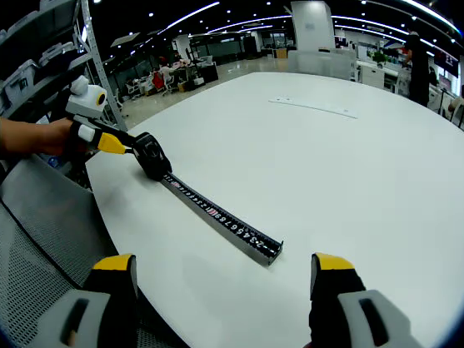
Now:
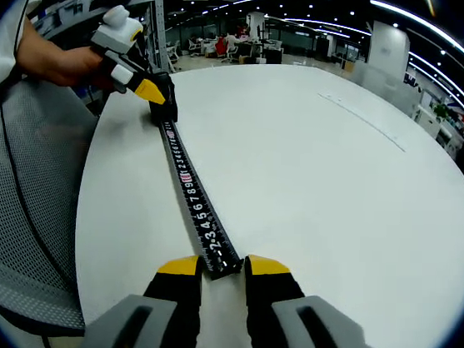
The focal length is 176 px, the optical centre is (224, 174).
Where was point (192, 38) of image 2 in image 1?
[128, 82]
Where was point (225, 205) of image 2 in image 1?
[248, 217]
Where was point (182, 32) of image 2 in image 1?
[118, 79]
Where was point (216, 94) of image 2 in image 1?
[187, 134]
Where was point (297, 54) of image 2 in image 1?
[229, 61]
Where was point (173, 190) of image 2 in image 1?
[205, 223]
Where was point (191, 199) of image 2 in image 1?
[226, 224]
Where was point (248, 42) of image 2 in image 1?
[181, 67]
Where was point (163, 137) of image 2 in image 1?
[172, 189]
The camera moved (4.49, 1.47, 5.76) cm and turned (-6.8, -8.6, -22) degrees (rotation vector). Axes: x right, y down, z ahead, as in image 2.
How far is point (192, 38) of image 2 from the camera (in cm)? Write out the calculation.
Same point in image 1: (128, 82)
Lens distortion: too large to triangulate
Estimated depth ≈ 462.3 cm
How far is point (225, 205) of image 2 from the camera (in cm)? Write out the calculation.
Same point in image 1: (248, 217)
Lens distortion: small
Without the rotation = (248, 217) rotated by (6.8, 8.6, 22) degrees = (260, 207)
Disparity in x = 260 - 225 = 35 px
Pixels from centre = 260 - 224 = 36 px
Depth = (focal length * move right - pixels from centre * move ahead) / disparity = (176 * 4.49 - 36 * 5.76) / 35 = (790.24 - 207.36) / 35 = 582.88 / 35 = 16.7 cm
